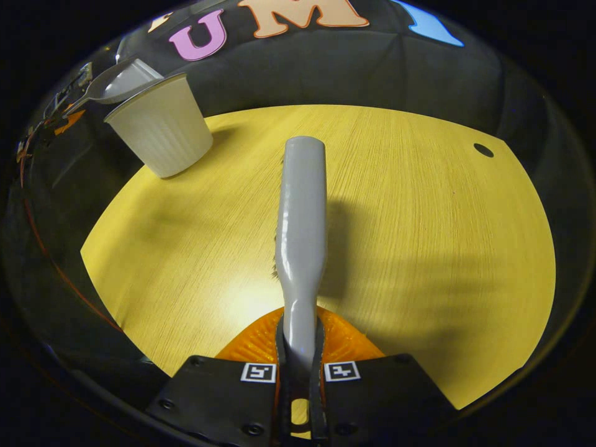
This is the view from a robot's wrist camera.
I need the actual distance from the surface at [464, 234] to the surface at [221, 288], not the on-screen one.

285 millimetres

What's the range from the camera to the surface at [234, 365]?

60 millimetres

what's the real distance the surface at [429, 244] to the surface at [244, 358]

203 millimetres

Which is nearer in depth, the surface at [429, 244] or the surface at [249, 184]?

the surface at [429, 244]

Which is closest to the camera between the surface at [244, 358] and the surface at [221, 288]?

the surface at [244, 358]

